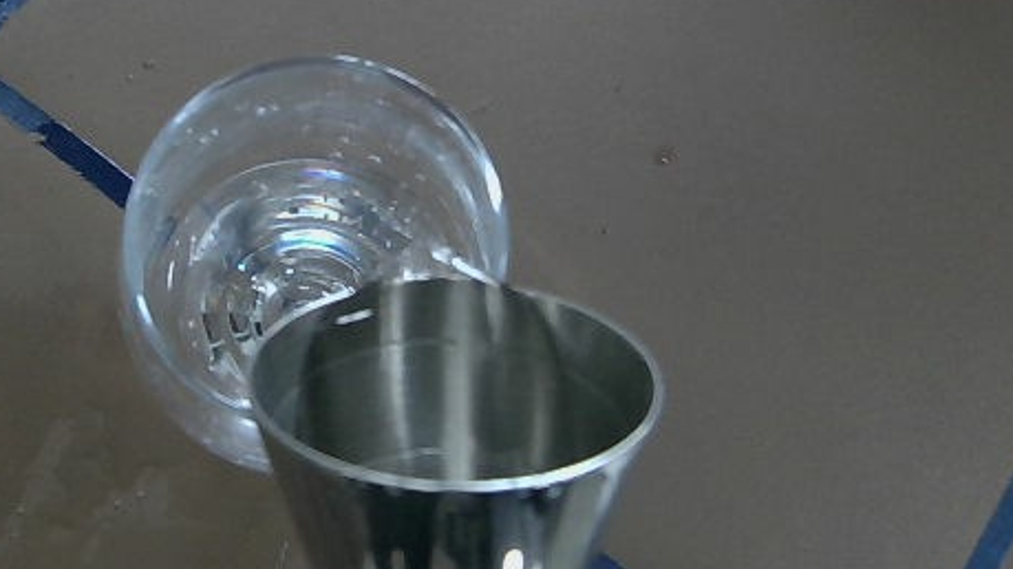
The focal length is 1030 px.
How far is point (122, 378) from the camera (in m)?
0.348
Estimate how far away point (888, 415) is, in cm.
36.1
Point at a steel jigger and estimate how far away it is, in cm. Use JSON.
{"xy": [457, 426], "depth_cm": 18.4}
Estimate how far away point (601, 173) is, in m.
0.379
